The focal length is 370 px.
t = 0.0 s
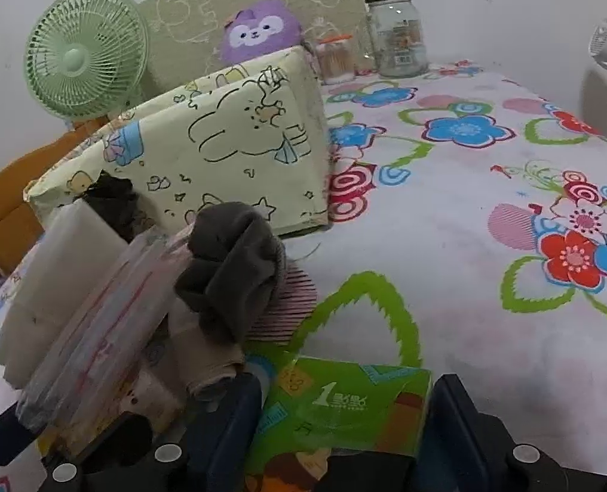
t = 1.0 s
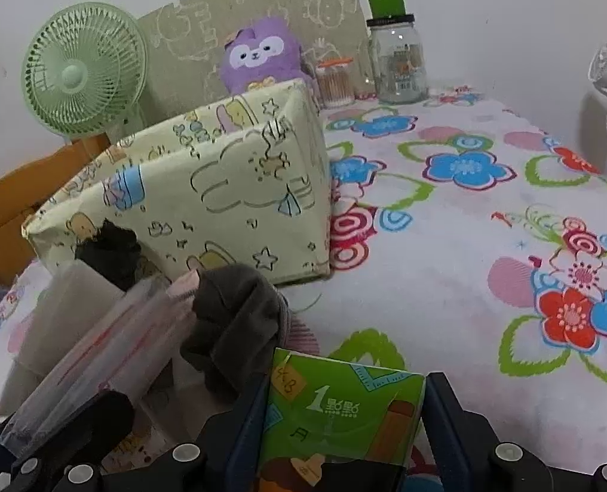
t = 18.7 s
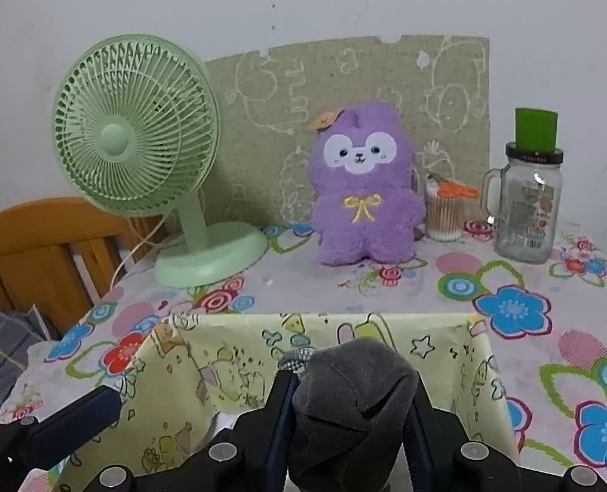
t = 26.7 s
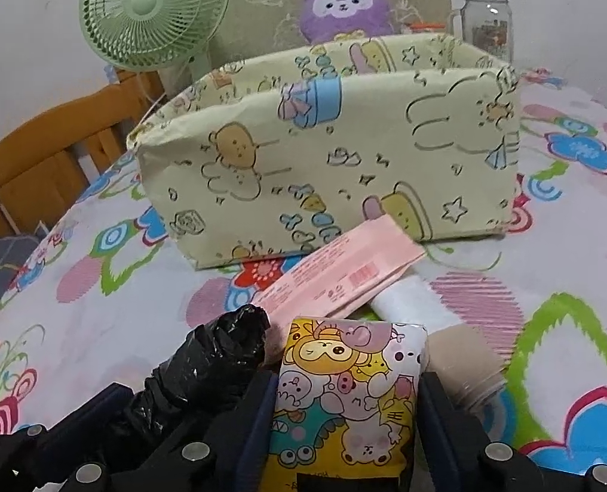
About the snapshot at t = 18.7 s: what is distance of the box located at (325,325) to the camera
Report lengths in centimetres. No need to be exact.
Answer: 20
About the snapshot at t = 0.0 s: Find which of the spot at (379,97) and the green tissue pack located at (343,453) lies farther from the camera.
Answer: spot at (379,97)
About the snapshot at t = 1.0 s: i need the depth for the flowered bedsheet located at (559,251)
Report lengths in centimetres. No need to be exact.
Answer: 18
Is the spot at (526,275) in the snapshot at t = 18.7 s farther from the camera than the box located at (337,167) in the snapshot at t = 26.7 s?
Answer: Yes
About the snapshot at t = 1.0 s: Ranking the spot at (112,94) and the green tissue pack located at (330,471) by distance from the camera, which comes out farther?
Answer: spot at (112,94)
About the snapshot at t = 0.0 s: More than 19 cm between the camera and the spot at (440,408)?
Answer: No
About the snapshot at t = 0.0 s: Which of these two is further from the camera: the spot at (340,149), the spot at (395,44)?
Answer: spot at (395,44)
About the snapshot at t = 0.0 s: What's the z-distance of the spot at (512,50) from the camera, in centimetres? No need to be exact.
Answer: 56
